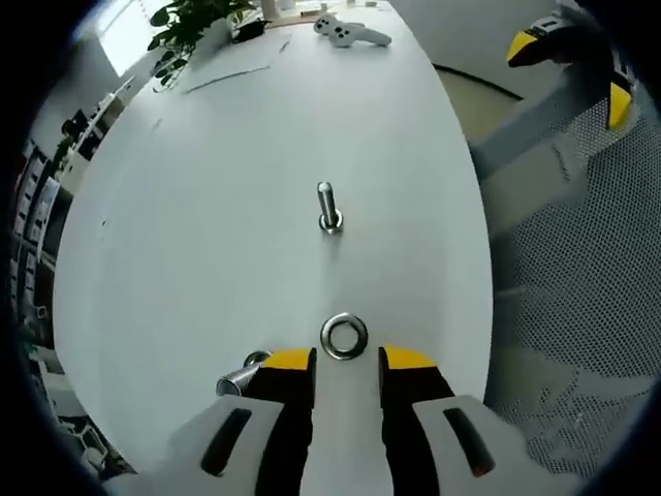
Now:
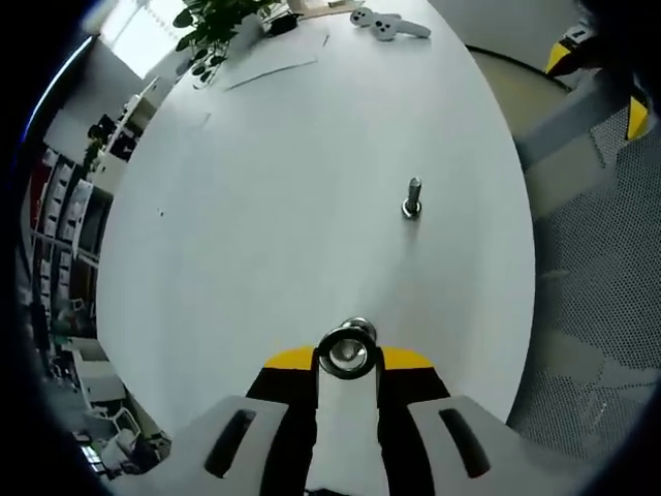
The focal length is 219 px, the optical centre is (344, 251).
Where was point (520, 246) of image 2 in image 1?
[471, 264]
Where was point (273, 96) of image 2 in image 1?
[220, 102]
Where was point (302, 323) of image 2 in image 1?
[214, 346]
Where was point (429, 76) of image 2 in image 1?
[381, 81]
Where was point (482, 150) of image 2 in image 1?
[430, 155]
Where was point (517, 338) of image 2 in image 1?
[469, 371]
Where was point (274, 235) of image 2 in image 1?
[192, 247]
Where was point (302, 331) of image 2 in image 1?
[214, 354]
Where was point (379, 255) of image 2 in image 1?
[293, 274]
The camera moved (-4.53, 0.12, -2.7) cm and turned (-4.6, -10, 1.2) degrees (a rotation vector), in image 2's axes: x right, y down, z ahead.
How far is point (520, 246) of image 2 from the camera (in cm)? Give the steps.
In image 1: (471, 264)
Lens distortion: too large to triangulate
Depth ≈ 18.2 cm
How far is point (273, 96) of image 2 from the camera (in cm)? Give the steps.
In image 1: (220, 102)
Lens distortion: too large to triangulate
Depth ≈ 31.5 cm
